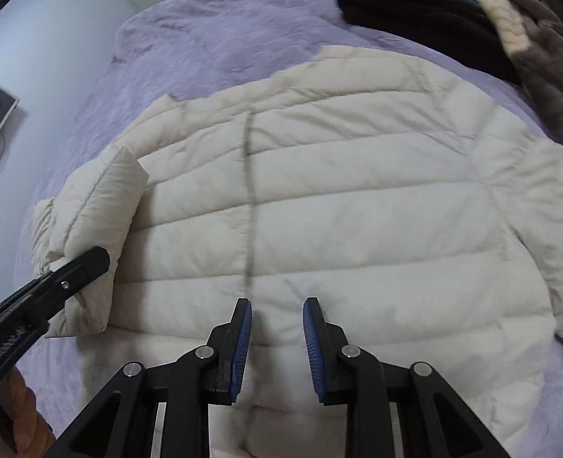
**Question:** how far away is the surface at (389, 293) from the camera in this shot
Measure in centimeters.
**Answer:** Around 10.4 cm

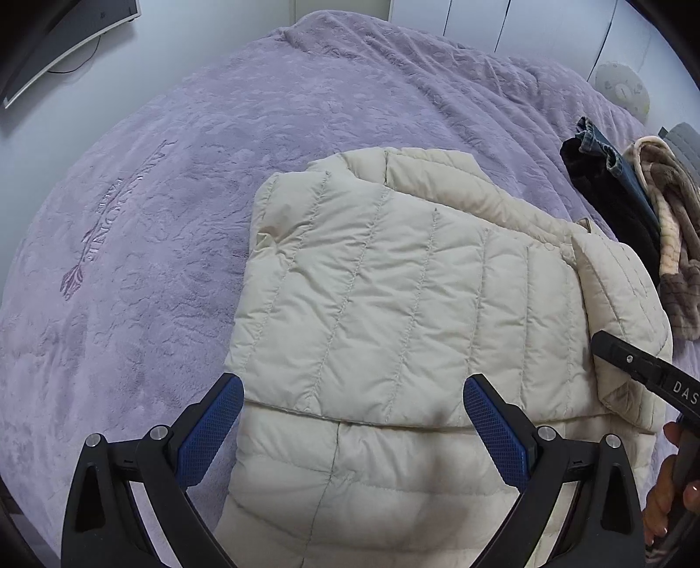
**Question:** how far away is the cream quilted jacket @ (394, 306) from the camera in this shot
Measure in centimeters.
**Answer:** Around 15.0 cm

